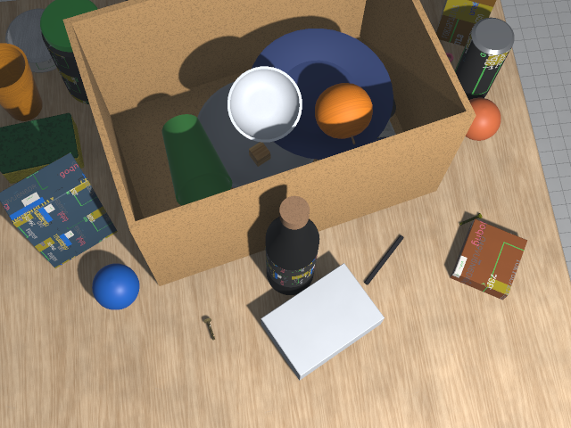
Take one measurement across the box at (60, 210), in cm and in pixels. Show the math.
Actual size: about 8.8 cm
Edge pixels: (23, 233), (93, 191)
Size in the image = sqrt((93 - 23)^2 + (233 - 191)^2) = 82 px
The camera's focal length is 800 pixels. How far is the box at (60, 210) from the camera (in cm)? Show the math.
Depth = focal length * actual size / size in the image = 800 * 8.8 / 82 = 85.9 cm
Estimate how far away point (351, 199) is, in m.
0.96
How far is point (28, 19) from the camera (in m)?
1.09
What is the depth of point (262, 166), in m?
1.05
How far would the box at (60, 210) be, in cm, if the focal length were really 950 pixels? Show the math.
Depth = focal length * actual size / size in the image = 950 * 8.8 / 82 = 102.0 cm
